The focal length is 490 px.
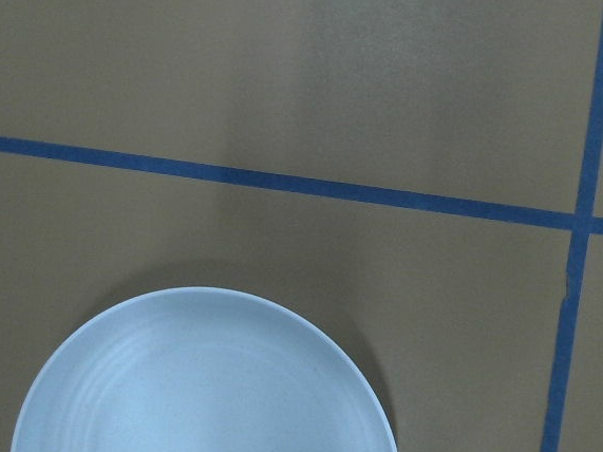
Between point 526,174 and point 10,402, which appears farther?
point 10,402

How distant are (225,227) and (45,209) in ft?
0.388

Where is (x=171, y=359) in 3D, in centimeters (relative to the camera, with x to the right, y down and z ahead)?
(-8.1, 8.3, 30.3)

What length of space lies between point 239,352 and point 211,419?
0.046m

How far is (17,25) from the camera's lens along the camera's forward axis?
1.041 ft

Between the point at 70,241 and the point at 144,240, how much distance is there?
4.9 centimetres

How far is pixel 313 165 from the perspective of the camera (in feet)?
0.990

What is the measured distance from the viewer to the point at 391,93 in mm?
298

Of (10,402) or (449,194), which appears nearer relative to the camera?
(449,194)

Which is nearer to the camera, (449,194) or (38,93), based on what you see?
(449,194)

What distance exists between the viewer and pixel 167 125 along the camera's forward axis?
309 millimetres

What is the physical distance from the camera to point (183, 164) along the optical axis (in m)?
0.308

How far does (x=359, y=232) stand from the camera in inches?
11.78

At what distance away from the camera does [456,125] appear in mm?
295

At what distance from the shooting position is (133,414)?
1.000ft

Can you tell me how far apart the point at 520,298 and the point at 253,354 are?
16.3 cm

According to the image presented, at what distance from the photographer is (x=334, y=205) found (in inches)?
11.83

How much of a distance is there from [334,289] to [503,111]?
148 millimetres

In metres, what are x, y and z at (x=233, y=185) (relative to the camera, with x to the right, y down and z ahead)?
(-0.042, -0.025, 0.305)

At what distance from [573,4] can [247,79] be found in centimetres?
20.1

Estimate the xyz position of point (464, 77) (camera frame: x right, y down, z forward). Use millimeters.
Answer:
(98, -90, 295)
